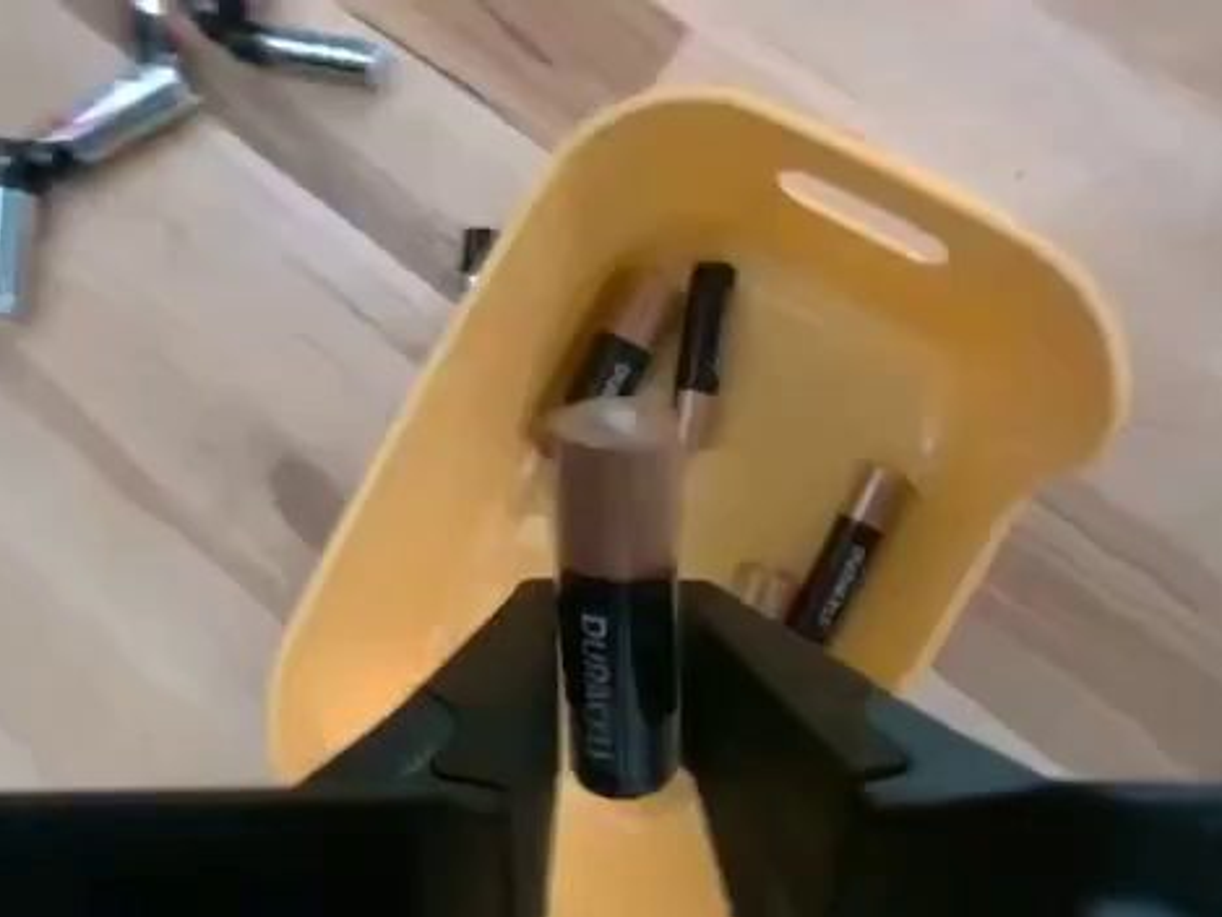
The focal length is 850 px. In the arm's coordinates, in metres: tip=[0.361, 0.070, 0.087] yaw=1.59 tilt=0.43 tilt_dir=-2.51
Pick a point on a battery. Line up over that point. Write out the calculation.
Battery: at (616, 605)
Spot straight below the gripper: (629, 614)
Gap right in the picture ≈ 0.002 m
Gap up in the picture ≈ 0.005 m
Picture right, in the arm's axes = (cos(yaw), sin(yaw)) = (cos(1.59), sin(1.59)) = (-0.019, 1.000)
Picture up, in the arm's axes = (-sin(yaw), cos(yaw)) = (-1.000, -0.019)
Move = gap right × picture right + gap up × picture up = 0.002 × (-0.019, 1.000) + 0.005 × (-1.000, -0.019) = (-0.005, 0.002) m
New position = tip + move = (0.361, 0.070) + (-0.005, 0.002) = (0.356, 0.072) m
Length of the move = √((-0.005)² + 0.002²) = 0.005 m
Lined up before moving (within 0.02 m)? 0.005 < 0.02, so yes
